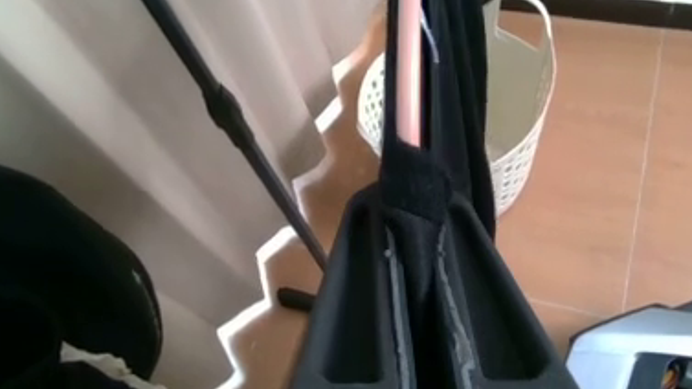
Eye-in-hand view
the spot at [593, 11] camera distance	1.6 m
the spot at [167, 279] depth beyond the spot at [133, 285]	0.4 m
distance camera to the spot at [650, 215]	1.3 m
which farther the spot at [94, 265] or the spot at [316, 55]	the spot at [316, 55]
